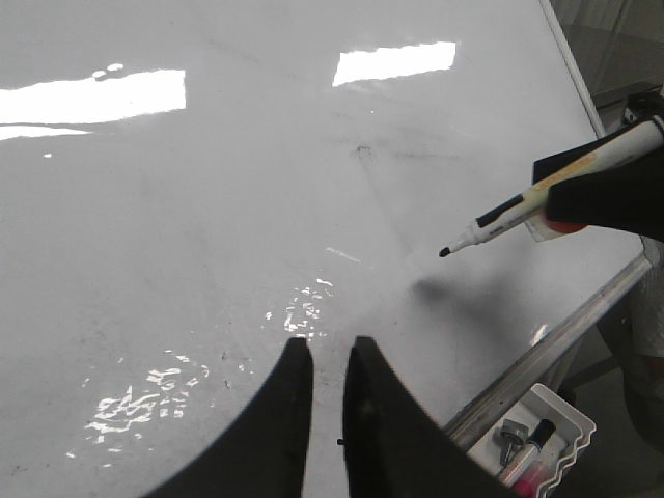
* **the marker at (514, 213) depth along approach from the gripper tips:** 18.2 centimetres
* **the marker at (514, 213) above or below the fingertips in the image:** above
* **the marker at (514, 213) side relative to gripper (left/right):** right
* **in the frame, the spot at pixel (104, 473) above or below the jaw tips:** below
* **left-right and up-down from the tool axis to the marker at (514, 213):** right by 10.8 centimetres, then down by 2.4 centimetres
